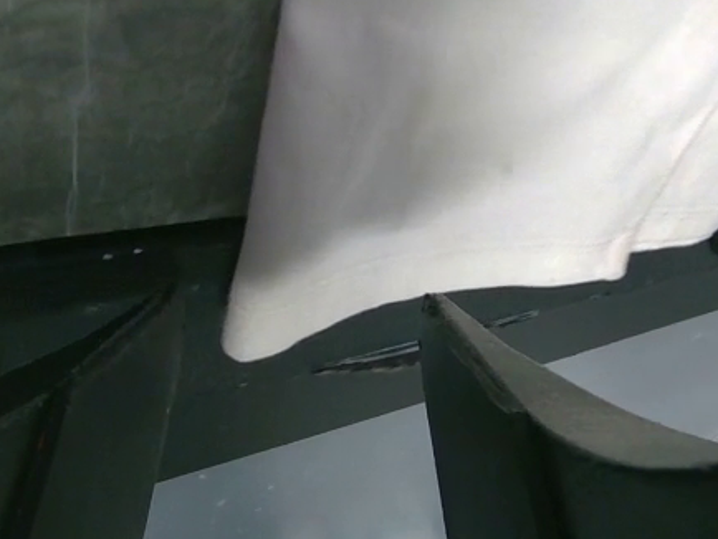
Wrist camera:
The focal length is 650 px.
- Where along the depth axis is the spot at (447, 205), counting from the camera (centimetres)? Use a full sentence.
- In this image, the depth of the spot at (447, 205) is roughly 17.9 centimeters.
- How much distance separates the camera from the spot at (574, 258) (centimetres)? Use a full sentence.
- The estimated depth of the spot at (574, 258) from the camera is 20.9 centimeters.
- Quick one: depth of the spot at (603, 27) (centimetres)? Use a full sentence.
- The range from the camera to the spot at (603, 27) is 15.2 centimeters.
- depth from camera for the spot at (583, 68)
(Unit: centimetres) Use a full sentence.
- The spot at (583, 68) sits 16.1 centimeters from the camera.
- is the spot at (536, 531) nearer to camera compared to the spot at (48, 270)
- yes
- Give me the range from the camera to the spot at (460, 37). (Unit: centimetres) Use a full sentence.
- In camera coordinates, the spot at (460, 37) has a depth of 13.5 centimeters.
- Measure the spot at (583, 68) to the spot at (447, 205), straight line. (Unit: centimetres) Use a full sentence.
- The real-world distance between the spot at (583, 68) and the spot at (447, 205) is approximately 4.9 centimeters.
